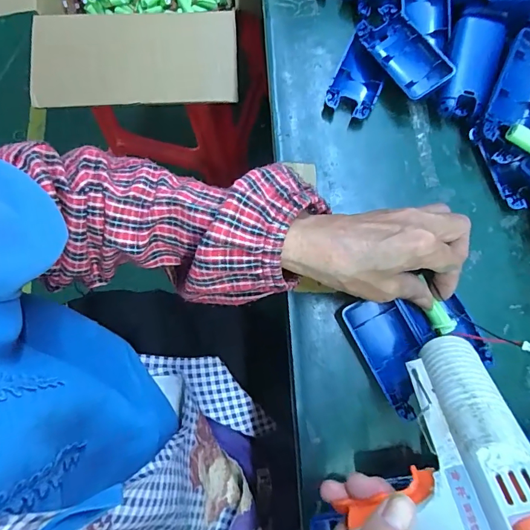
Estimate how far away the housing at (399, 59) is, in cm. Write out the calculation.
Edge pixels: (364, 19), (431, 94)
Real size ~ 8.9 cm
Size in the image = sqrt((431 - 364)**2 + (94 - 19)**2) = 101 px
Focal length ~ 410 px
Depth = focal length * real size / size in the image = 410 * 8.9 / 101 = 36.1 cm
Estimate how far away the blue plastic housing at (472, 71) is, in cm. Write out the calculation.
Edge pixels: (485, 11), (458, 117)
Real size ~ 9.5 cm
Size in the image = sqrt((485 - 458)**2 + (117 - 11)**2) = 109 px
Depth = focal length * real size / size in the image = 410 * 9.5 / 109 = 35.7 cm
